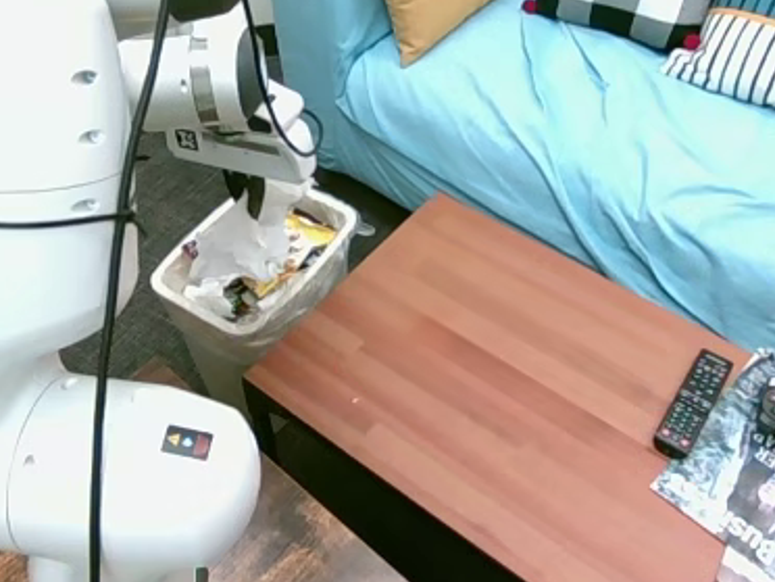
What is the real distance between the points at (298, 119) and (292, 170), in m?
0.062
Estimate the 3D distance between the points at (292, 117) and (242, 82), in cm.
14.1
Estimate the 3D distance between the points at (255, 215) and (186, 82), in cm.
30.6
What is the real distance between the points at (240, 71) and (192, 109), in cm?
6.4
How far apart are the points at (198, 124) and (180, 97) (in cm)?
4.1
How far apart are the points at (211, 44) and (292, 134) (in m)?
0.172
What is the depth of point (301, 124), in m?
0.991
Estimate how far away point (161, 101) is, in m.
0.832
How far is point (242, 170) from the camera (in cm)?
105.4
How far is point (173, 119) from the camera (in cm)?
84.9
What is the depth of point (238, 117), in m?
0.867
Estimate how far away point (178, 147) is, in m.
1.065
